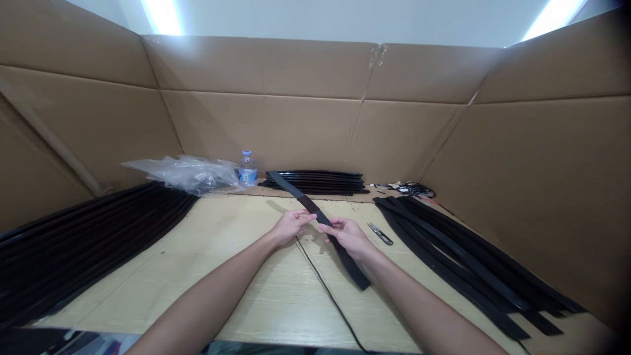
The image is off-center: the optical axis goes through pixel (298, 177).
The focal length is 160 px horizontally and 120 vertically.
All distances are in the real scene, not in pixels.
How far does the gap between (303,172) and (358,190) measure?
0.860 feet

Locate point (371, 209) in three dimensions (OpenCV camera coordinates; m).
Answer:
(0.259, 0.153, 0.555)

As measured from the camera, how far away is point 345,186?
66.4 cm

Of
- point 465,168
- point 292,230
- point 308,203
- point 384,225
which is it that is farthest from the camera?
point 465,168

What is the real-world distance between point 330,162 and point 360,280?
0.525 metres

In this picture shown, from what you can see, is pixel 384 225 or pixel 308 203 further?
pixel 384 225

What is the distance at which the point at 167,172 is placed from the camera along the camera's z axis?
0.516m

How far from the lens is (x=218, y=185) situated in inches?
23.46

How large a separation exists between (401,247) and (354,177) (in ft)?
1.180

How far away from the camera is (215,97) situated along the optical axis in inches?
21.94

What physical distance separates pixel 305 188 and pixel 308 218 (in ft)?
0.865

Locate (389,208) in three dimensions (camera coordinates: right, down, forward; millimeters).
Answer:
(318, 149, 550)

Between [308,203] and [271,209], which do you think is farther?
[271,209]

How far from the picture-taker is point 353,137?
0.617 meters

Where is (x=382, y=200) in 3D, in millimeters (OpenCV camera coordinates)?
(316, 120, 595)

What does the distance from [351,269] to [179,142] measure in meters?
0.850

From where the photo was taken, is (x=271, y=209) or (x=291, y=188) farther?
(x=271, y=209)

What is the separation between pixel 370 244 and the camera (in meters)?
0.302

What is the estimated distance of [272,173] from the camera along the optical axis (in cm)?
46.5

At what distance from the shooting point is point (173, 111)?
598 mm

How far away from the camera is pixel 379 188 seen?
2.311 ft

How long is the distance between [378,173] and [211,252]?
2.333 ft

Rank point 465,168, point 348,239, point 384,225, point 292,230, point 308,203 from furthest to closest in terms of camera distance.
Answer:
1. point 465,168
2. point 384,225
3. point 308,203
4. point 292,230
5. point 348,239
